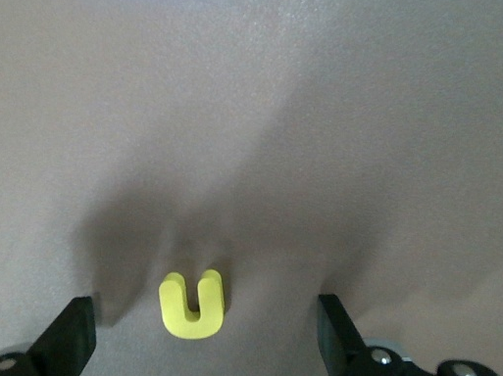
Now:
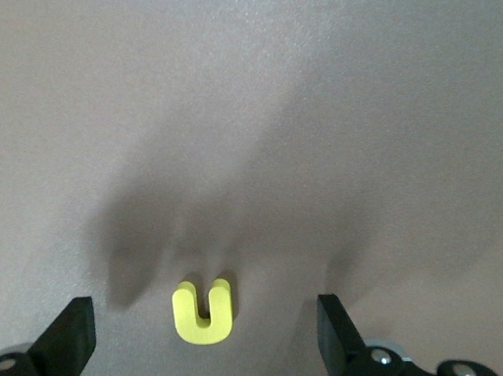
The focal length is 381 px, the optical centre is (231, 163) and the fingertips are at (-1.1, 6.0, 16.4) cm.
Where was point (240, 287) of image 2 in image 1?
[236, 286]
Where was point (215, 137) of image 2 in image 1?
[211, 139]
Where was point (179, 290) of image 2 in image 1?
[166, 281]
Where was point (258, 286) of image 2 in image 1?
[256, 286]
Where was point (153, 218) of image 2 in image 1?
[146, 219]
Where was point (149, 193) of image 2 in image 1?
[142, 193]
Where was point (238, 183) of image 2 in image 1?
[235, 185]
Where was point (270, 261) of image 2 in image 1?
[268, 263]
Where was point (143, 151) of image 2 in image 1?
[137, 152]
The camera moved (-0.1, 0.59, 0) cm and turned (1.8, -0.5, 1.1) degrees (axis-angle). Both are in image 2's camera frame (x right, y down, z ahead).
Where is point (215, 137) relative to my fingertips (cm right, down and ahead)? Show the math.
In image 1: (211, 139)
Lens distortion: small
Without the rotation = (211, 139) rotated by (-1.8, 0.5, -1.1) degrees = (214, 151)
Parallax in y = 151 - 137 = 14 px
Pixels from centre = 151 - 163 = -12 px
Depth = (focal length * move down - pixels from centre * move ahead) / parallax = (381 * 0.59 - (-12) * 0) / 14 = (224.79 - 0) / 14 = 224.79 / 14 = 16.1 cm
Right of the camera = (x - centre x) * depth / focal length = (215 - 231) * 16.1 / 381 = -0.7 cm
Down from the camera = (y - centre y) * depth / focal length = (137 - 163) * 16.1 / 381 = -1.1 cm
Offset = (right, down, depth) - fingertips = (-0.7, -1.1, 16.1) - (-1.1, 6.0, 16.4) = (0.4, -7.1, -0.3) cm
Is that point where the fingertips would close? no
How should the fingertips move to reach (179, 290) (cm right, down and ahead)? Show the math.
In image 1: (166, 281)
Lens distortion: small
Without the rotation = (166, 281) rotated by (-1.8, 0.5, -1.1) degrees = (171, 295)
Parallax in x = 171 - 179 = -8 px, too small to triangulate
Estimated depth: about 15.2 cm
Right of the camera = (x - centre x) * depth / focal length = (179 - 231) * 15.2 / 381 = -2.1 cm
Down from the camera = (y - centre y) * depth / focal length = (290 - 163) * 15.2 / 381 = 5.1 cm
Offset = (right, down, depth) - fingertips = (-2.1, 5.1, 15.2) - (-1.1, 6.0, 16.4) = (-1.0, -0.9, -1.2) cm
Is that point where the fingertips would close? maybe
